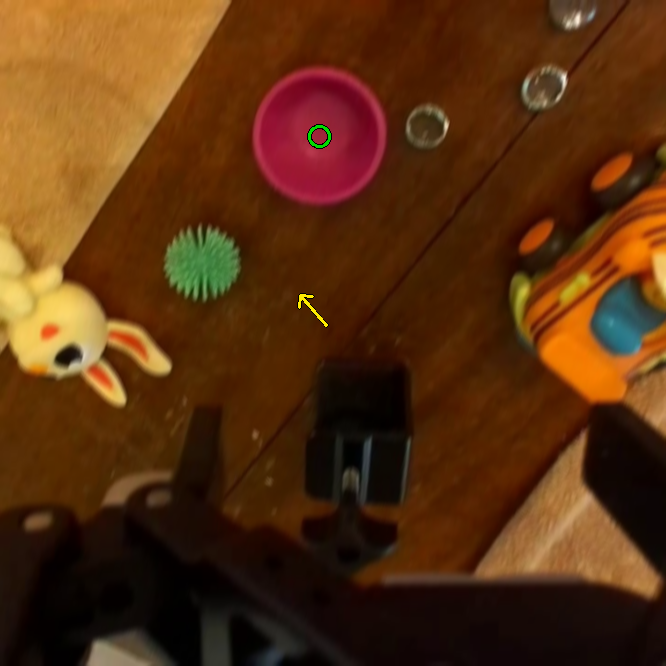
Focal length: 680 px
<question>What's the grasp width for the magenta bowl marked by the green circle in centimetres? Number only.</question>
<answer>6.0</answer>
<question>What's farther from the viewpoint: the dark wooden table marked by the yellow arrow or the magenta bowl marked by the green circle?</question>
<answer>dark wooden table</answer>
